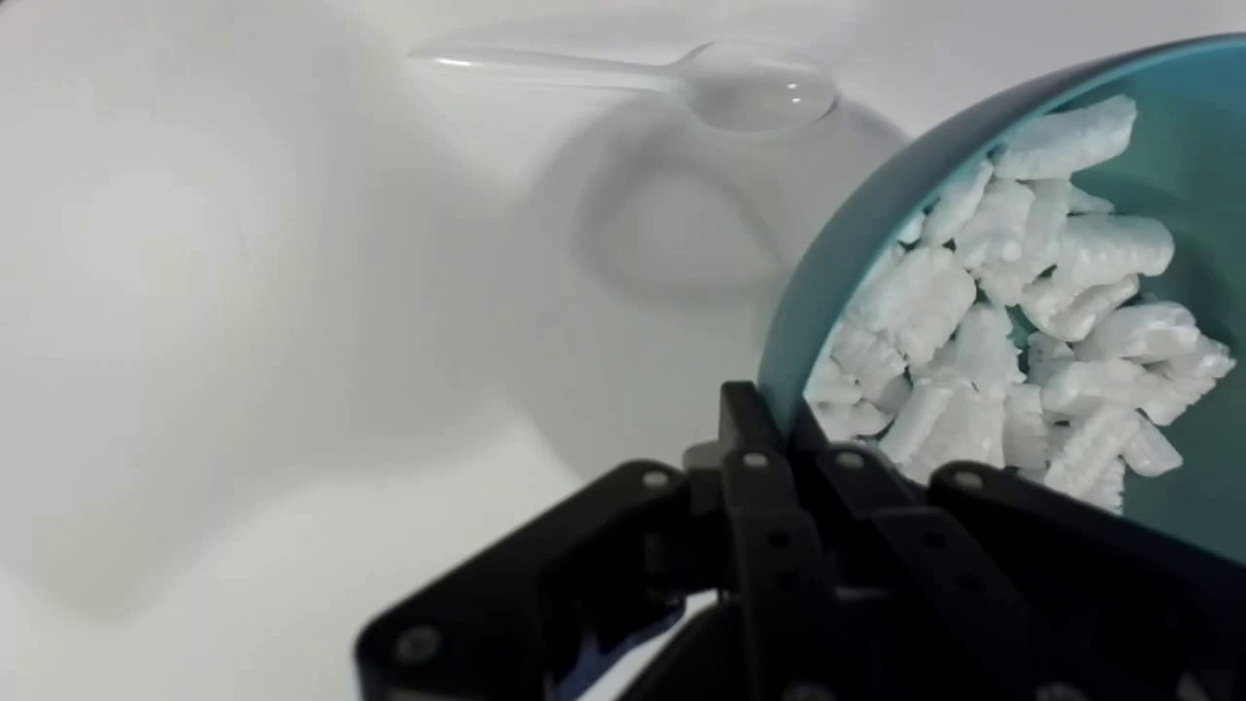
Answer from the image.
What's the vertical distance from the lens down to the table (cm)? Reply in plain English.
It's 26.2 cm up.
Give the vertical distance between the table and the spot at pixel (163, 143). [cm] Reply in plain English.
It's 0.0 cm up.
